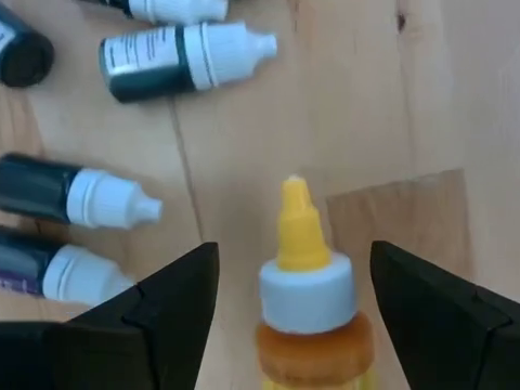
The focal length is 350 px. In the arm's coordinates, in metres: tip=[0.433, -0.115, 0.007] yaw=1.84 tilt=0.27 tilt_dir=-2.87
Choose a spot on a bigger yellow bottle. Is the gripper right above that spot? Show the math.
Bigger yellow bottle: at (314, 345)
Going straight down, the gripper lands at: (297, 259)
Gap right in the picture ≈ 0.003 m
Gap up in the picture ≈ -0.019 m
Picture right, in the arm's axes = (cos(yaw), sin(yaw)) = (cos(1.84), sin(1.84)) = (-0.266, 0.964)
Picture up, in the arm's axes = (-sin(yaw), cos(yaw)) = (-0.964, -0.266)
Move = gap right × picture right + gap up × picture up = 0.003 × (-0.266, 0.964) + (-0.019) × (-0.964, -0.266) = (0.018, 0.008) m
New position = tip + move = (0.433, -0.115) + (0.018, 0.008) = (0.451, -0.107) m
Distance to move = √(0.018² + 0.008²) = 0.01970 m
Lined up (within 0.02 m)? 0.01970 < 0.02, so yes
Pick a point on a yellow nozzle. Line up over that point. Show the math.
Yellow nozzle: at (302, 249)
Going straight down, the gripper lands at: (297, 259)
Gap right in the picture ≈ 0.001 m
Gap up in the picture ≈ 0.006 m
Picture right, in the arm's axes = (cos(yaw), sin(yaw)) = (cos(1.84), sin(1.84)) = (-0.266, 0.964)
Picture up, in the arm's axes = (-sin(yaw), cos(yaw)) = (-0.964, -0.266)
Move = gap right × picture right + gap up × picture up = 0.001 × (-0.266, 0.964) + 0.006 × (-0.964, -0.266) = (-0.006, -0.001) m
New position = tip + move = (0.433, -0.115) + (-0.006, -0.001) = (0.427, -0.116) m
Distance to move = √((-0.006)² + (-0.001)²) = 0.006 m
Already lined up (within 0.02 m)? 0.006 < 0.02, so yes
